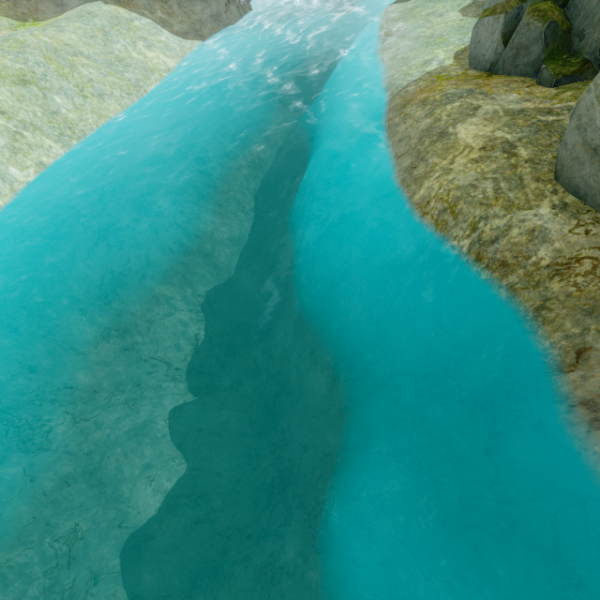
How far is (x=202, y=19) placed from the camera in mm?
22312

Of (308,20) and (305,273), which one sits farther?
(308,20)

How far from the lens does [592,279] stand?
223 inches

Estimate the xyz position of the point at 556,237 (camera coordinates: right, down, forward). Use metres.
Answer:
(5.29, -1.29, 6.19)

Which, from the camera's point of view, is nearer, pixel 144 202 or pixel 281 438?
pixel 281 438

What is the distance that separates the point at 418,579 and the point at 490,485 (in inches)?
91.5

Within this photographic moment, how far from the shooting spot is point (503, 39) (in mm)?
9906

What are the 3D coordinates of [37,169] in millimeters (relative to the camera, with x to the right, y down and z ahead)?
(-13047, -6512, 14938)

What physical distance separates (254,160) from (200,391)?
51.1 ft

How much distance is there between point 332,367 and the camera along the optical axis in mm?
11141

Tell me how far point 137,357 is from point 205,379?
3435mm

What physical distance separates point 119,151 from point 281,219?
978 centimetres

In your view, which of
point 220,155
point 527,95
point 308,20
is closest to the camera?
point 527,95

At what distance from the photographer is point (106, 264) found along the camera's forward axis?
47.5 feet

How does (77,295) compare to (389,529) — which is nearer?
(389,529)

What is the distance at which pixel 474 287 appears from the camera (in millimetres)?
7305

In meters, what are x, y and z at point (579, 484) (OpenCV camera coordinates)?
(4.70, 3.10, 5.04)

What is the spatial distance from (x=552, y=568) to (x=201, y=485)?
1145 centimetres

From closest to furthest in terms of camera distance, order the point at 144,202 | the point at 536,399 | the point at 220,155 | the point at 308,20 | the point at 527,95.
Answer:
1. the point at 536,399
2. the point at 527,95
3. the point at 144,202
4. the point at 220,155
5. the point at 308,20

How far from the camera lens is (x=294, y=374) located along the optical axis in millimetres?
14219

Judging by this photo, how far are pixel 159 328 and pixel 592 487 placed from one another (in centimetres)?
1553

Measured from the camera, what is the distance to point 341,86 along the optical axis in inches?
622

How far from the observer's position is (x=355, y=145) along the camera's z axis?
12.2 metres
